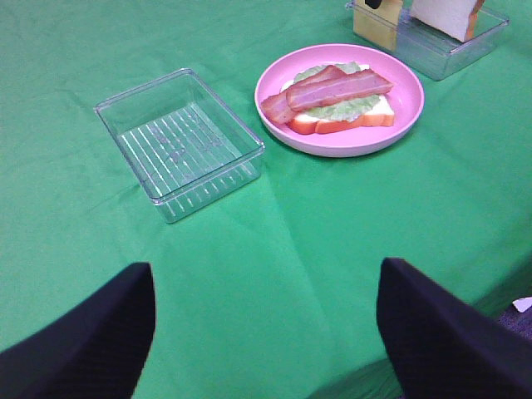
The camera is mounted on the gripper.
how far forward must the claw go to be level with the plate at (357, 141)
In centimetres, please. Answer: About 38.1 centimetres
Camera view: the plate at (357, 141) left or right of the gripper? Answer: Right
